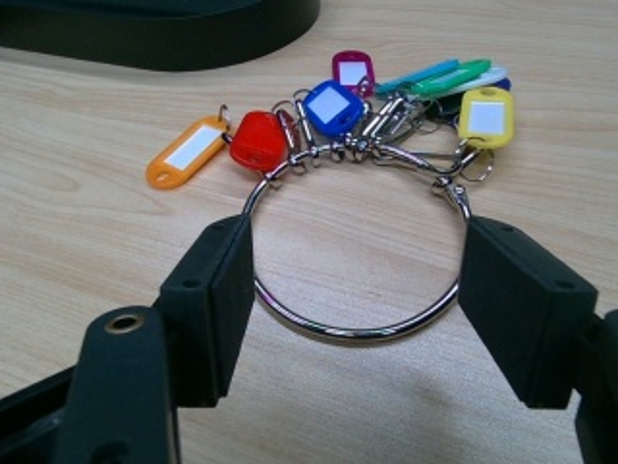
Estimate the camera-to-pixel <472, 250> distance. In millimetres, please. 93 millimeters
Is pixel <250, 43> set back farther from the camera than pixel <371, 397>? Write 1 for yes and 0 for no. 1
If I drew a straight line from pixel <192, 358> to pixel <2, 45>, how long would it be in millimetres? 313 millimeters
